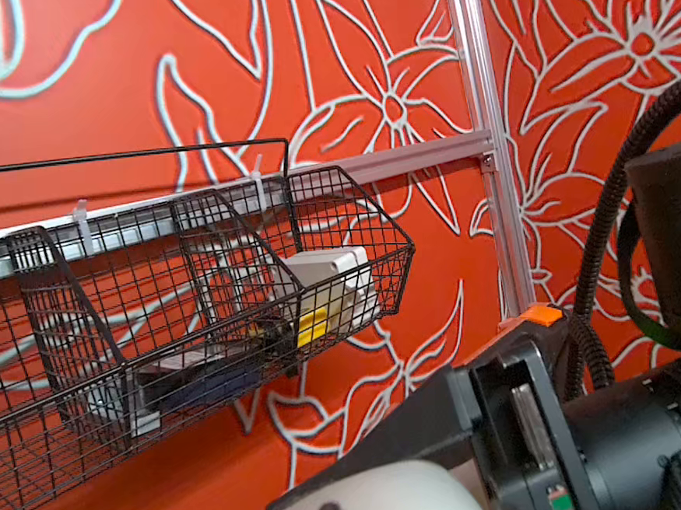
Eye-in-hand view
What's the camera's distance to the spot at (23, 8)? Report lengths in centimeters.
42.2
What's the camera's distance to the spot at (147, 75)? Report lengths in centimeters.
47.5
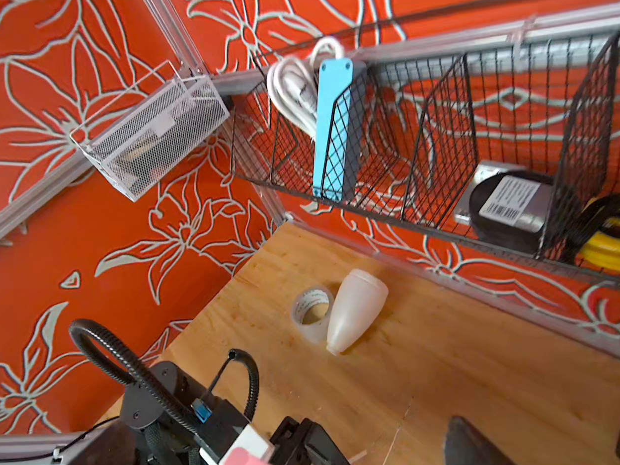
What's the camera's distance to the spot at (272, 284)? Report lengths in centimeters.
80.5
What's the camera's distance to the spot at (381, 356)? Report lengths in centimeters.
57.3
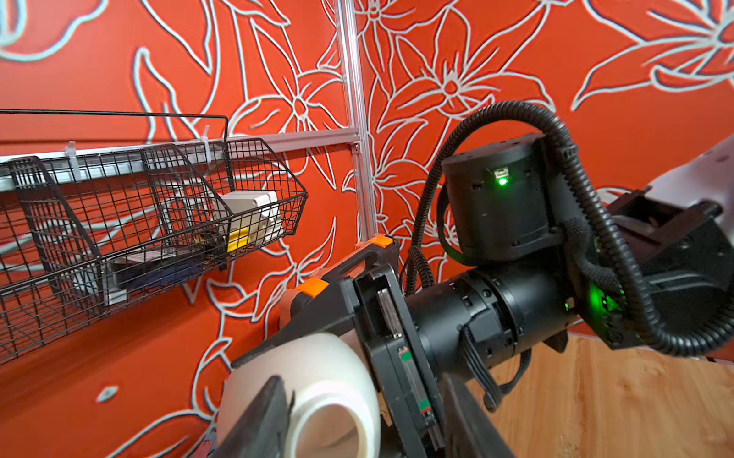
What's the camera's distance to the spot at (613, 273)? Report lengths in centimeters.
16.2
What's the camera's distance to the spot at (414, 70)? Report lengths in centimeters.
66.9
